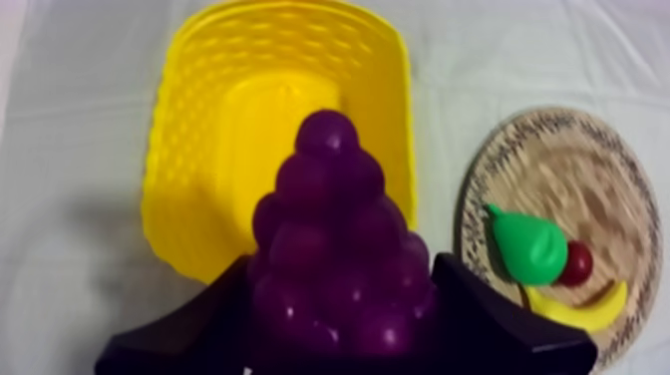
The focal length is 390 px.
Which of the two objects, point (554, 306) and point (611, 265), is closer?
point (554, 306)

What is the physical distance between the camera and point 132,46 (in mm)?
392

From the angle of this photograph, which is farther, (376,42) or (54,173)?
(54,173)

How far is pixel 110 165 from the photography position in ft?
1.185

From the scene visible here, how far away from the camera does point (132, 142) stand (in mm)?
368

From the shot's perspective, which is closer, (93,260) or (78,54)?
(93,260)

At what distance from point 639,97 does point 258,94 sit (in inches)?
21.88

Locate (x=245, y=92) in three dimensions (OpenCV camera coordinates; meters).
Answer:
(-0.093, -0.102, 0.386)

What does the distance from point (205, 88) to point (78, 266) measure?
0.231 meters

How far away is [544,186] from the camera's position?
0.395 m

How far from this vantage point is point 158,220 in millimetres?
250

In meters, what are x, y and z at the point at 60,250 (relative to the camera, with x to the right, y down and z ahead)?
(-0.297, 0.065, 0.336)

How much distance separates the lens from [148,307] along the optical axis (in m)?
0.335

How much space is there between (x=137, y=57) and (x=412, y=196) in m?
0.350

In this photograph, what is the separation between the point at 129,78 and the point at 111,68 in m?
0.033

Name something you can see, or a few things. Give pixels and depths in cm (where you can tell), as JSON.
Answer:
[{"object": "grapes", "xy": [334, 249]}, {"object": "basket", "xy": [189, 150], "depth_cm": 32.6}]

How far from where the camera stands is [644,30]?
483mm

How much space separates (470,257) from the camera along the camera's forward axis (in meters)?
0.362
